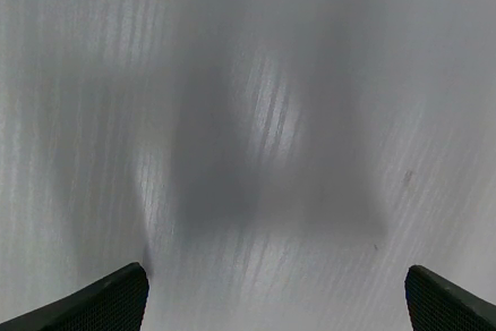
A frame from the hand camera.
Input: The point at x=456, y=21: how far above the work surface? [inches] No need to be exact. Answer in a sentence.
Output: Its height is 0in.
